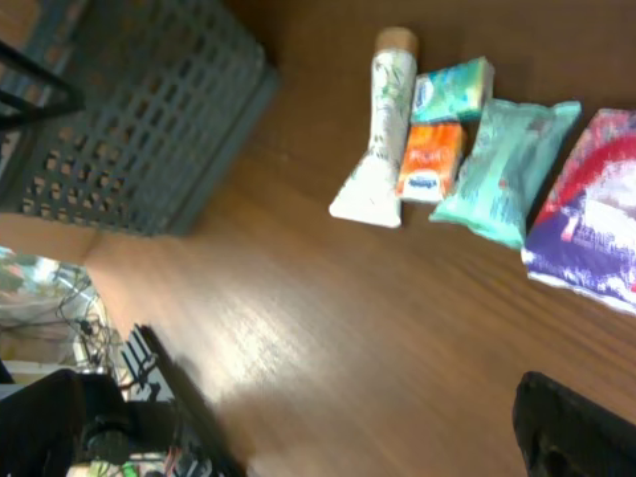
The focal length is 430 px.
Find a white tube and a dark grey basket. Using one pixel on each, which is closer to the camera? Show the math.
White tube: at (367, 203), depth: about 44.4 cm
Dark grey basket: at (117, 167), depth: about 57.4 cm
Depths: 44.4 < 57.4
Closer: white tube
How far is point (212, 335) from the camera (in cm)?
59.2
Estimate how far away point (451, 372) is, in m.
0.37
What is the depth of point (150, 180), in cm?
61.7
